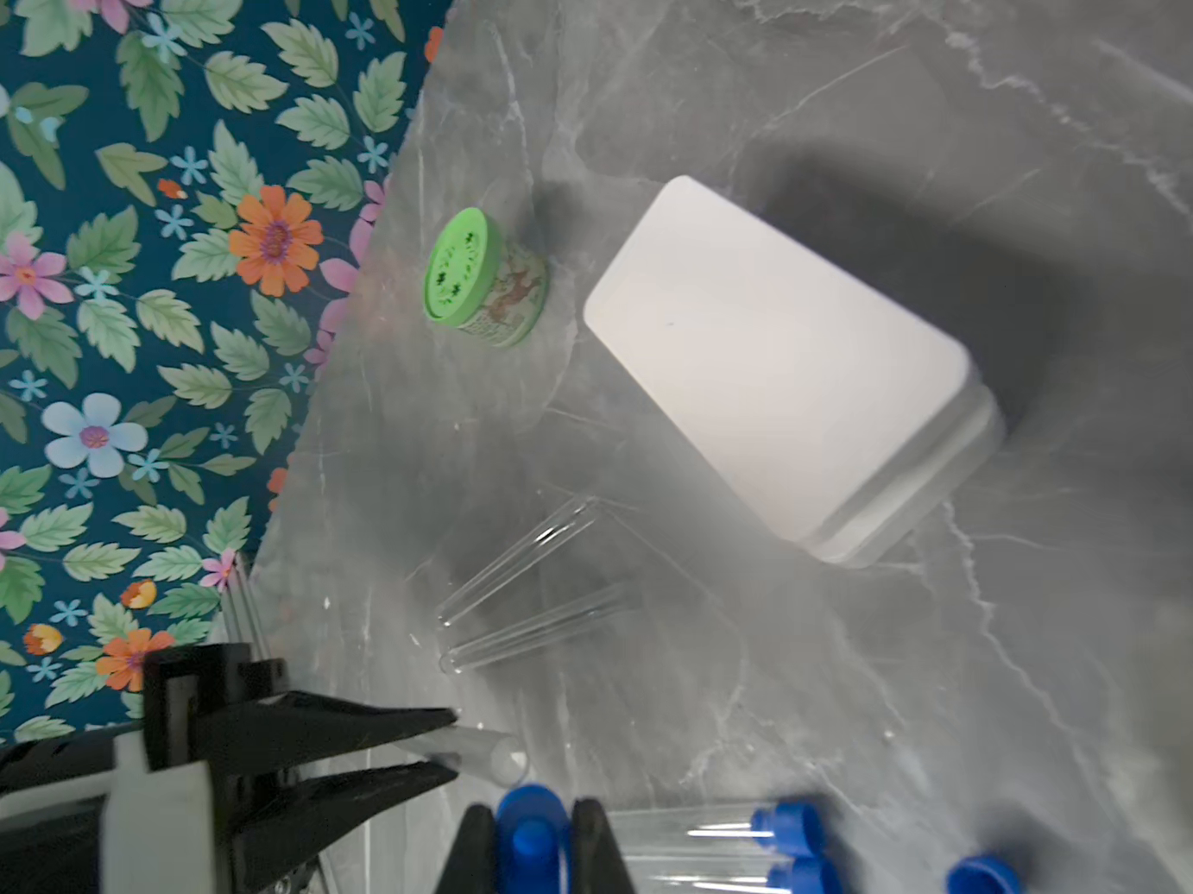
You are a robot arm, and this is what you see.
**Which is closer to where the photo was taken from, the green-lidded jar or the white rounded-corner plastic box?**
The white rounded-corner plastic box is nearer the lens.

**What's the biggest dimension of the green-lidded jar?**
7.9 centimetres, roughly.

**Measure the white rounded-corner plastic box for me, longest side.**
It's about 14.4 centimetres long.

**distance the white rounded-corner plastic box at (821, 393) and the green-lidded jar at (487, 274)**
Just about 21.7 centimetres.

